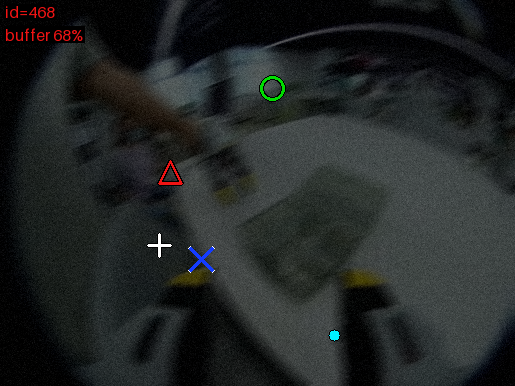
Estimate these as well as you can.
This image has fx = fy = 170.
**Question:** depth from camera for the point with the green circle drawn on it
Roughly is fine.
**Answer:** Around 4372 millimetres

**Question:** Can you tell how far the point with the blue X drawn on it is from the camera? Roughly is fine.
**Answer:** Around 300 millimetres

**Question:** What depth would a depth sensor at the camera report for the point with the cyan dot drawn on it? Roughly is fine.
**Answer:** Around 154 millimetres

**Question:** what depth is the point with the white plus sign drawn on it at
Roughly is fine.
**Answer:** Around 228 millimetres

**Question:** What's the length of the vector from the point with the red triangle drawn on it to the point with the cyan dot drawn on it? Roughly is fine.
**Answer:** Around 786 millimetres

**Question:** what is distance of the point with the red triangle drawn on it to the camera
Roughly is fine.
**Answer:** Around 656 millimetres

